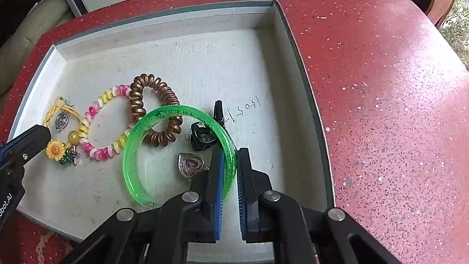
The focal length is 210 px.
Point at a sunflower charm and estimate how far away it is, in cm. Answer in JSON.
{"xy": [56, 147], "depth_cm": 14.4}
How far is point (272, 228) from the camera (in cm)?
6.4
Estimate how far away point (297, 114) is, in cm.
14.7
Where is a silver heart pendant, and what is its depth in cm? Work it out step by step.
Position in the image: (190, 163)
Opposite edges: (178, 169), (201, 157)
Span in the image = sqrt((201 - 178)^2 + (169 - 157)^2) = 26 px
True span: about 1.8 cm
Depth = focal length * true span / span in the image = 210 * 1.8 / 26 = 14.5 cm
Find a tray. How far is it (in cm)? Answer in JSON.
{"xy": [232, 52], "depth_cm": 19.9}
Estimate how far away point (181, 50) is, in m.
0.21
